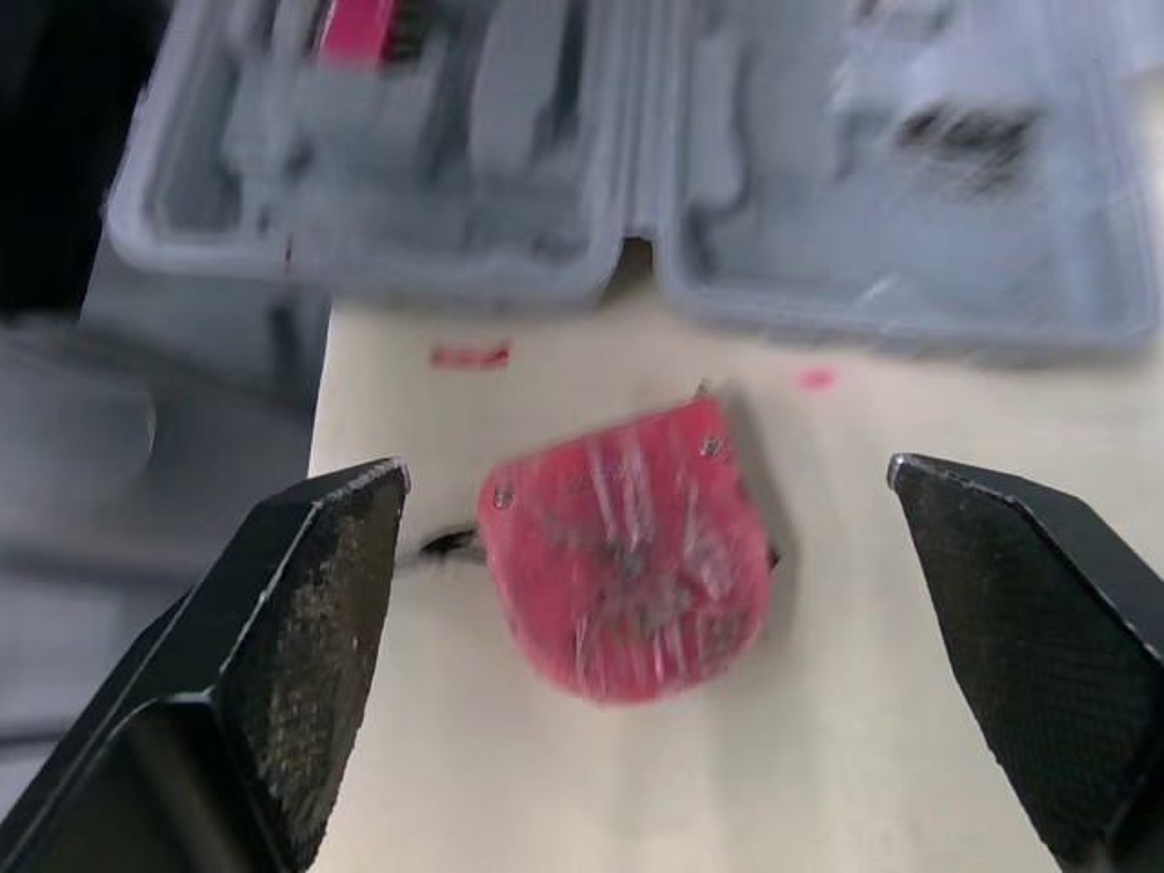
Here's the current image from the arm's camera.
The physical width of the red tape measure comes out to 2 in.
